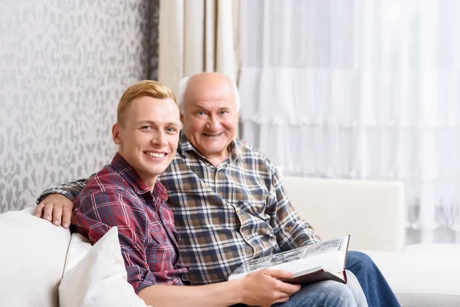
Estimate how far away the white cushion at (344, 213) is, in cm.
315.8
